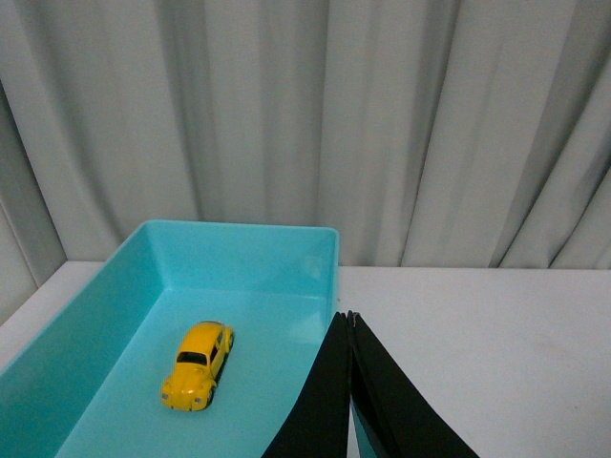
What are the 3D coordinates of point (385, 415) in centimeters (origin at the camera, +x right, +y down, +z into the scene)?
(1.4, 3.1, 6.5)

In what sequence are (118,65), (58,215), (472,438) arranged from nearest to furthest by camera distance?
1. (472,438)
2. (118,65)
3. (58,215)

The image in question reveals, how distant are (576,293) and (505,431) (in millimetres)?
274

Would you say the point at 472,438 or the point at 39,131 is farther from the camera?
the point at 39,131

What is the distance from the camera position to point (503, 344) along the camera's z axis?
0.45 metres

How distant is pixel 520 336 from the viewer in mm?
457

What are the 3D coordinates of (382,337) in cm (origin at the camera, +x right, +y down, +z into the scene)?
(9.1, 12.2, 45.1)

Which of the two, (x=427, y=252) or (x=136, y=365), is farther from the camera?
(x=427, y=252)

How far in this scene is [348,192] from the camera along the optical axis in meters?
0.49

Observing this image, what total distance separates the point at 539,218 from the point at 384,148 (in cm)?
24.1

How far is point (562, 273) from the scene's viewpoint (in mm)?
565

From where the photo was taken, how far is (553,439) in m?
0.35

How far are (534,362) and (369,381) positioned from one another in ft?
1.45

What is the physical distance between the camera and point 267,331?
1.470ft

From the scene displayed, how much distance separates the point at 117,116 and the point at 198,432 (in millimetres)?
359

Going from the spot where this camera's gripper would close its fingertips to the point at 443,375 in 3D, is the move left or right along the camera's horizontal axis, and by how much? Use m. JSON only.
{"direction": "right", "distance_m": 0.140}

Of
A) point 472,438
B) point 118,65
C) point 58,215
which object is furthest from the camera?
point 58,215

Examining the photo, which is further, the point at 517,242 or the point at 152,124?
the point at 517,242

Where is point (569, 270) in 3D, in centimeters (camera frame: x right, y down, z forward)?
(39.9, 5.4, 56.9)

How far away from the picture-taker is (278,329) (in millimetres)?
451

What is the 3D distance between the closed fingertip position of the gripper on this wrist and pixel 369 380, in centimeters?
2.9

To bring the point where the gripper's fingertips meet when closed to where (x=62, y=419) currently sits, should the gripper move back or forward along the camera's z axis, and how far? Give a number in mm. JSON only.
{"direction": "forward", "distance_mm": 226}

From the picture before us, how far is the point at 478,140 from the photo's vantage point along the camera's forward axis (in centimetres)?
43.6

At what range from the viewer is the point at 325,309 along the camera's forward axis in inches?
18.96

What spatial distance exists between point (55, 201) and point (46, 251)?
0.07m

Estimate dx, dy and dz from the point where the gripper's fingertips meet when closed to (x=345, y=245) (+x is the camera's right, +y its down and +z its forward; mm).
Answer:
(49, -5, 448)

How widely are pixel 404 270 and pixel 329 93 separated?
283 mm
